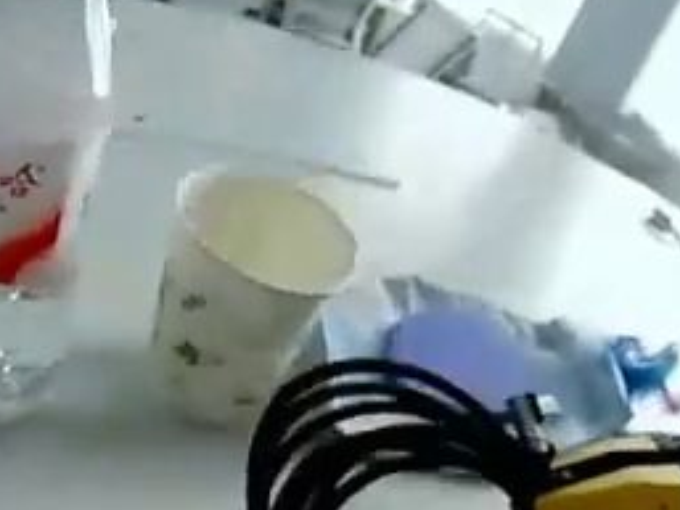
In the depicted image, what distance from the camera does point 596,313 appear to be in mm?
492

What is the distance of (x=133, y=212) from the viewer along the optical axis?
12.36 inches

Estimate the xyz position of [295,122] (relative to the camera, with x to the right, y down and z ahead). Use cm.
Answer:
(-4.2, -13.3, 55.1)

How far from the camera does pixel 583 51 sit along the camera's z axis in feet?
8.982

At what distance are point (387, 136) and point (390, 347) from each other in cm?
40.4

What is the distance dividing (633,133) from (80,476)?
2.840 metres

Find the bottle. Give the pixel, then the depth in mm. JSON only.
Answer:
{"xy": [9, 159], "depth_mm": 122}

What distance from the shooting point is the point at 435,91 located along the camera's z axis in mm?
1051

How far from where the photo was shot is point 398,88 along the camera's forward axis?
919 millimetres

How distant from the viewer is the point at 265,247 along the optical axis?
8.74 inches

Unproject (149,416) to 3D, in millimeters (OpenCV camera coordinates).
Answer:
(-74, 62, 203)

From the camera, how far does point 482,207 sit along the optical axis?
57.5cm

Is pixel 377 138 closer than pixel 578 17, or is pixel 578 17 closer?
pixel 377 138

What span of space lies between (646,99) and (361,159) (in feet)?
8.384

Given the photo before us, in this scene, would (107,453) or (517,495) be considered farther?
(107,453)

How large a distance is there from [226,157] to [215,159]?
0.012 meters

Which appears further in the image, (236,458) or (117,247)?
(117,247)

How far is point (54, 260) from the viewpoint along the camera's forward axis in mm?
146
